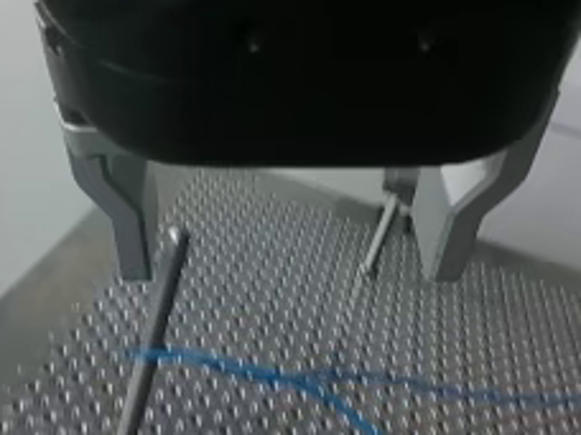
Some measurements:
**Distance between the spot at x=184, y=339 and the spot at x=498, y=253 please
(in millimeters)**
409 millimeters

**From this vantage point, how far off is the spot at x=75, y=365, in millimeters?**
495 millimeters

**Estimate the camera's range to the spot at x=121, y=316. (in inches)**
21.7 inches

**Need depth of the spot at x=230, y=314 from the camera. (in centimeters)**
59.6 centimeters

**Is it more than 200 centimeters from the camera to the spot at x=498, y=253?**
no

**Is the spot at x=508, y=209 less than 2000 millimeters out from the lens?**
yes

